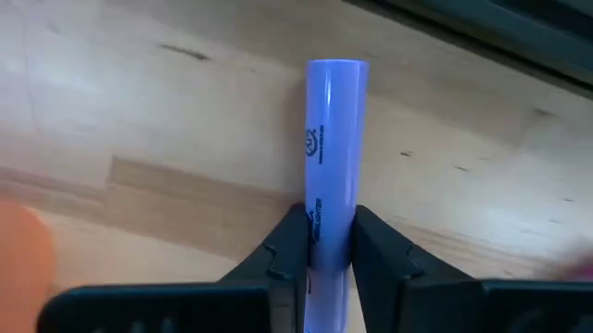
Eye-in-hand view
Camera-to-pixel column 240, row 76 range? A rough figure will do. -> Its depth is about 82 millimeters.
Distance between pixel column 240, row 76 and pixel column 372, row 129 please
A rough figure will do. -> Around 41 millimeters.
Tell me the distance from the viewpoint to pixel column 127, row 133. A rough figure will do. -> I'd say 82 millimeters.
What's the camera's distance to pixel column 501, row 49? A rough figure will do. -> 88 millimeters from the camera.
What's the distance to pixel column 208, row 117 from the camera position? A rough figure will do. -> The camera is 84 millimeters from pixel column 208, row 117.
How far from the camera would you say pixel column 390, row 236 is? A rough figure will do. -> About 78 millimeters from the camera.
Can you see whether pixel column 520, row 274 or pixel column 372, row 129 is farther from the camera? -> Pixel column 520, row 274 is deeper.
